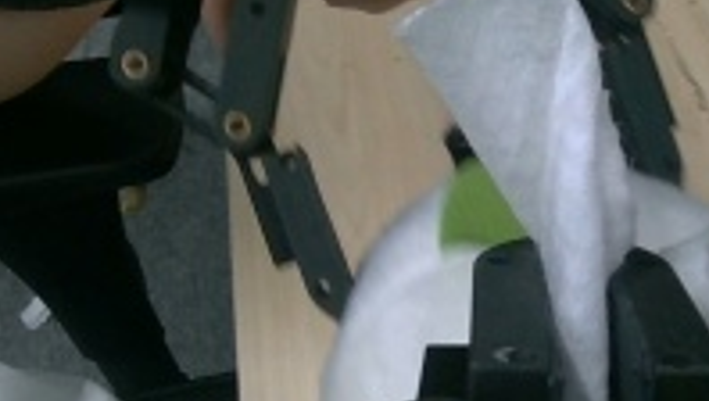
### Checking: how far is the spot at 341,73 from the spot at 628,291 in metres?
approx. 0.409 metres

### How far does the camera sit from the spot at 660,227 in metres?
approx. 0.105 metres

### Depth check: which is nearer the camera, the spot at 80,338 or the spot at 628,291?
the spot at 628,291

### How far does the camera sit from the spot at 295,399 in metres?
approx. 0.361 metres

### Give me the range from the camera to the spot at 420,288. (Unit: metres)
approx. 0.110 metres

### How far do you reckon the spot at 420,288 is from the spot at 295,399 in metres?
approx. 0.266 metres

